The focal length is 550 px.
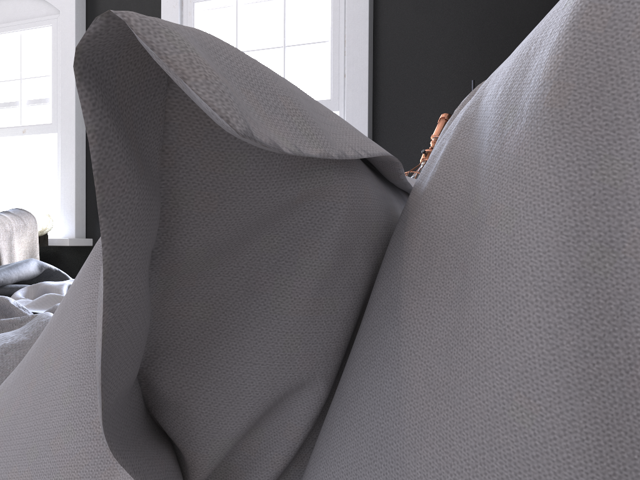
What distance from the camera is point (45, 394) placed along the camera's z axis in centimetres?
42

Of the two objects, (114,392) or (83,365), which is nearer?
(114,392)

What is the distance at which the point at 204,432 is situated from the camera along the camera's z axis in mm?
334

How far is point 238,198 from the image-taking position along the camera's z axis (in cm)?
28

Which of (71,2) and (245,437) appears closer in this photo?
(245,437)

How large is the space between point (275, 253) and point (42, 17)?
19.7 feet

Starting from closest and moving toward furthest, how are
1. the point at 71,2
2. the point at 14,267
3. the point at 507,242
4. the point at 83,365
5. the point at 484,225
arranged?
the point at 507,242
the point at 484,225
the point at 83,365
the point at 14,267
the point at 71,2

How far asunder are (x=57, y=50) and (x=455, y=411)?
5.87m

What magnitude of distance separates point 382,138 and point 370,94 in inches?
13.6

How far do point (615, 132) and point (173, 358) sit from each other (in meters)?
0.26

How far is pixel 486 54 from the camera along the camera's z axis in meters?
4.00

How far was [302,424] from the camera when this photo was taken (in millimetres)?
359

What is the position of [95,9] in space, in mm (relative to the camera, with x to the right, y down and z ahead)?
(-2090, -2251, 5168)

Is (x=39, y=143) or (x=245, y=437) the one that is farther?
(x=39, y=143)

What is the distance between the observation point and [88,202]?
522 cm

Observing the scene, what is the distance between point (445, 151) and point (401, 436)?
0.17 metres

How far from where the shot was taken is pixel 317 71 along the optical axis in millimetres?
4344

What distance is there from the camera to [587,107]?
0.23 meters

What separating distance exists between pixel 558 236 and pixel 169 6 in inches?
203

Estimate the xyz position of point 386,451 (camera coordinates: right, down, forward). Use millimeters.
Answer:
(35, 104, 288)

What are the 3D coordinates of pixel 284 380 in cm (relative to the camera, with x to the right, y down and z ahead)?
(-2, 8, 33)

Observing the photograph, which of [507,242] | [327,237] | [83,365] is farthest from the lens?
[83,365]

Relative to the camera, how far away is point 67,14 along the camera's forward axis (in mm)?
5107
